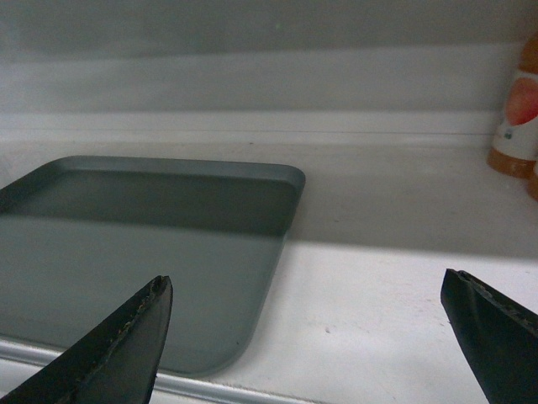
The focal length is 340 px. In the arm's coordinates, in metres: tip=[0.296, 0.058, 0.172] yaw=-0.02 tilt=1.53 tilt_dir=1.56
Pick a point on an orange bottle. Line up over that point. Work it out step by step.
Orange bottle: at (515, 117)
Spot straight below the gripper: below the image
Offset right in the image ≈ 0.232 m
Offset up in the image ≈ 0.272 m
Image right, in the arm's axes = (cos(yaw), sin(yaw)) = (cos(-0.02), sin(-0.02)) = (1.000, -0.020)
Image up, in the arm's axes = (-sin(yaw), cos(yaw)) = (0.020, 1.000)
Move = offset right × image right + offset up × image up = 0.232 × (1.000, -0.020) + 0.272 × (0.020, 1.000) = (0.237, 0.267) m
New position = tip + move = (0.296, 0.058) + (0.237, 0.267) = (0.533, 0.325) m
Length of the move = √(0.237² + 0.267²) = 0.357 m
Lined up already (within 0.02 m)? 0.357 ≥ 0.02, so no
